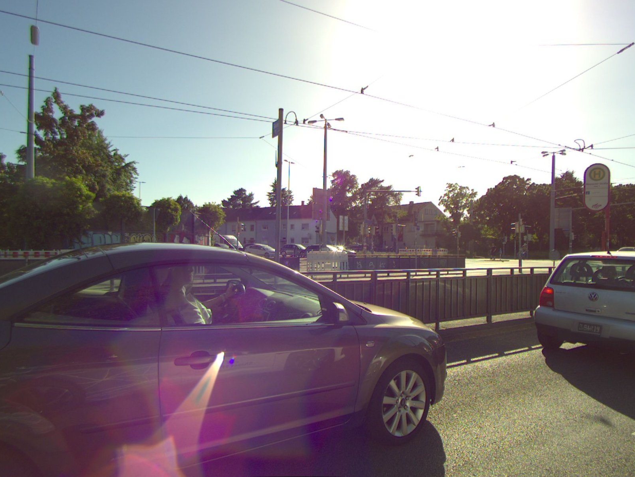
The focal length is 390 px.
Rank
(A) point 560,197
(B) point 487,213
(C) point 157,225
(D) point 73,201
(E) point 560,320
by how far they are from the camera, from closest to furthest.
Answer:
1. (E) point 560,320
2. (D) point 73,201
3. (C) point 157,225
4. (A) point 560,197
5. (B) point 487,213

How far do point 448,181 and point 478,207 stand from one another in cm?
802

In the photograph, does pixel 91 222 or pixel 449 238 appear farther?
pixel 449 238

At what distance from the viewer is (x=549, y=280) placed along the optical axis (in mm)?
5988

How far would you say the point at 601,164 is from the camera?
10421mm

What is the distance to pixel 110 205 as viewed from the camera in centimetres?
2108

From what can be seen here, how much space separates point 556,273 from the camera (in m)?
5.95

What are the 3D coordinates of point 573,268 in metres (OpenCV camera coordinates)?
(3.85, 0.43, 6.09)

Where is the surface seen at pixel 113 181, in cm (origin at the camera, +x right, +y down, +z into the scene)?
(-2376, -633, 4446)

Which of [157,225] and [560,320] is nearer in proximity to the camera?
[560,320]

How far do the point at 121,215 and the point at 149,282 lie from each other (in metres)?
21.0

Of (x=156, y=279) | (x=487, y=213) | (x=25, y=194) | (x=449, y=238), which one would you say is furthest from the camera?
(x=449, y=238)

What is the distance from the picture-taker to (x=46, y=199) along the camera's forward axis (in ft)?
61.2

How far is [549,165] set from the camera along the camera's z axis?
50.3 meters

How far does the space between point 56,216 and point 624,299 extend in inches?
879

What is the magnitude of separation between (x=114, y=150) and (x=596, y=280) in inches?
1956

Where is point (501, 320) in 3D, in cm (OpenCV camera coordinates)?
(335, 145, 729)

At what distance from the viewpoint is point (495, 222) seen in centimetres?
7952

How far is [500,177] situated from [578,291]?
7227 centimetres

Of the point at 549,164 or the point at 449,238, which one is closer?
the point at 549,164

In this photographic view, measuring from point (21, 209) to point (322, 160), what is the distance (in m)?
23.0

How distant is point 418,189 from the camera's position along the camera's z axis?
124 ft

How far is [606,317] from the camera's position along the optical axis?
5172 millimetres
